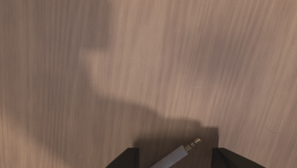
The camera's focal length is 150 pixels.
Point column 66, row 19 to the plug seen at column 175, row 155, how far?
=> Around 123 mm
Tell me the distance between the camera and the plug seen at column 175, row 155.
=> Around 114 mm
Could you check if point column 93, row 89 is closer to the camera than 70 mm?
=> No
